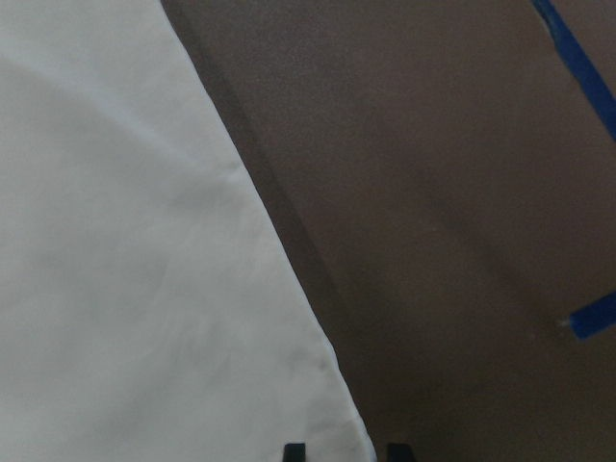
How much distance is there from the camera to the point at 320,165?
18.2 cm

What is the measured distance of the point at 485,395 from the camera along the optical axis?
0.536 ft

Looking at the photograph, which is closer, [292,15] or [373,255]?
[373,255]

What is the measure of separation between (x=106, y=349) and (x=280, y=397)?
69 millimetres

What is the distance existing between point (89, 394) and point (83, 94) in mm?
123

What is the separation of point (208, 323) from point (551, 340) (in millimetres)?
129

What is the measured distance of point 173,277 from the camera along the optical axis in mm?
174

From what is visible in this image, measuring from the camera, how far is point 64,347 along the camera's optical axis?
17.0 cm

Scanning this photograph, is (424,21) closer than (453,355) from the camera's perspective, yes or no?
No

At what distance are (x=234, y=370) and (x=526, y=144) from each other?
0.146 metres

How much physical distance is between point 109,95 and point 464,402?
188 millimetres

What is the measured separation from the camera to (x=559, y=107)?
18.4 centimetres

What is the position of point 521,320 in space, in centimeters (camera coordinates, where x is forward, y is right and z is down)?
(16.8, 8.0, 3.4)

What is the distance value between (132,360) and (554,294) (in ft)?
0.533

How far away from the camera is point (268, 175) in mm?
182

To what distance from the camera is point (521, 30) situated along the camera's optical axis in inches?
7.52

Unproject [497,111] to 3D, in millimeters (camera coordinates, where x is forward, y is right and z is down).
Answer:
(184, 78, -49)

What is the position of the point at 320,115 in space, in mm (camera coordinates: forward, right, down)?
(186, 5, -47)

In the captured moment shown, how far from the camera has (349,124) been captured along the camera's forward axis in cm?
18.5

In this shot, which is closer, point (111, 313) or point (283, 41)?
point (111, 313)

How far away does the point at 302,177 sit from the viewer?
0.181 m
